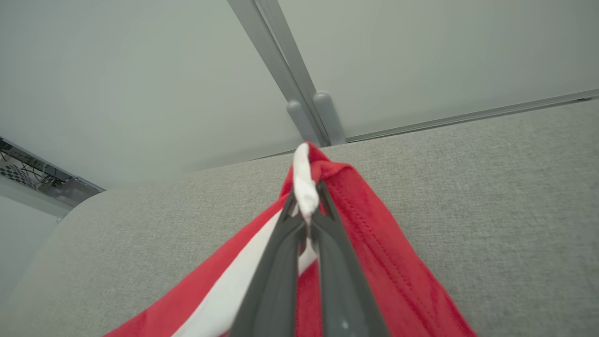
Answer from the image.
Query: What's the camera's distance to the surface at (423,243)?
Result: 6.2 in
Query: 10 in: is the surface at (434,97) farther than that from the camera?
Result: Yep
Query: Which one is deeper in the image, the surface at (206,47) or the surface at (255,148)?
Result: The surface at (255,148)
